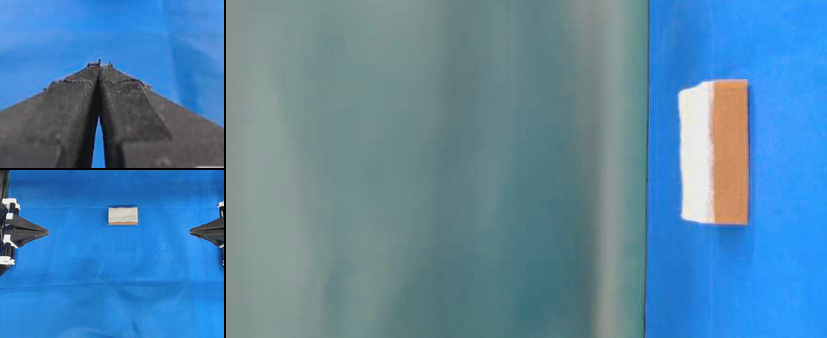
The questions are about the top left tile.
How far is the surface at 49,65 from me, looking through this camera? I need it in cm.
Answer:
58.0 cm
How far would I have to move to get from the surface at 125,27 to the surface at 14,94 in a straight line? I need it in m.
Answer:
0.186 m
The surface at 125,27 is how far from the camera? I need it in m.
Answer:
0.645 m
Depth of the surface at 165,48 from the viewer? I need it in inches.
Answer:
24.0 in
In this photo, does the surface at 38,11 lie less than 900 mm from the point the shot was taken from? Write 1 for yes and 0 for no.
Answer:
1
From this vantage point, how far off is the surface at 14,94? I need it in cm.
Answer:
54.0 cm
